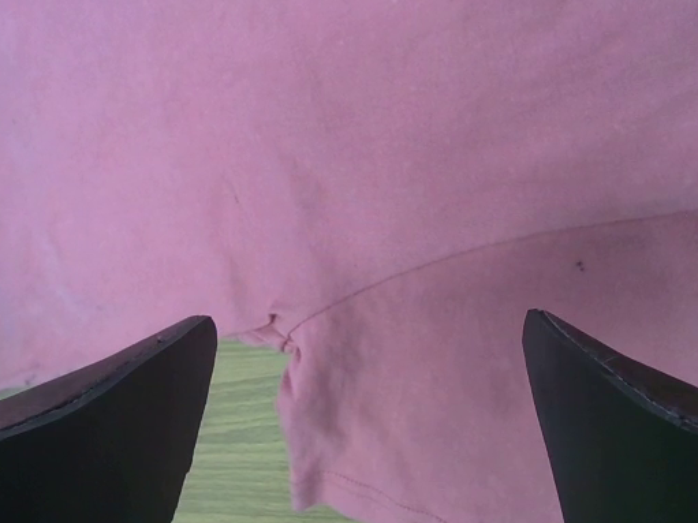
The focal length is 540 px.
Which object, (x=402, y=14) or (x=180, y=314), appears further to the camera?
(x=180, y=314)

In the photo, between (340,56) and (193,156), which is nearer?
(340,56)

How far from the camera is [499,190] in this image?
190mm

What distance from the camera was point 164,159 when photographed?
0.266 metres

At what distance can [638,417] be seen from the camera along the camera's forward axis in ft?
0.258

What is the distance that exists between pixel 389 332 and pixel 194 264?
0.107m

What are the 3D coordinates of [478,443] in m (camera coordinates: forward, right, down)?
(0.217, 0.053, 0.074)

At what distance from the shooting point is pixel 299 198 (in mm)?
233

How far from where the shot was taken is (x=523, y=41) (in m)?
0.176

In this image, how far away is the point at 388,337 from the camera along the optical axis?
0.226 metres

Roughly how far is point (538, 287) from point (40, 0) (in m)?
0.284

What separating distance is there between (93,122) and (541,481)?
271mm

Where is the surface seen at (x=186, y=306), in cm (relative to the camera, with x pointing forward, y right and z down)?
(28.1, -8.2, 2.3)

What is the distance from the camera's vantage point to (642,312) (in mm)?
175

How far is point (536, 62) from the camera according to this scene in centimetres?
17.5

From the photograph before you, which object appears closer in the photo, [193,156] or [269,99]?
[269,99]

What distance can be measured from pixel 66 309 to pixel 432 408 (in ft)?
0.757

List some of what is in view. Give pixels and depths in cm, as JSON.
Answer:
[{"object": "salmon-red t-shirt", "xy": [384, 129], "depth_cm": 20.7}]
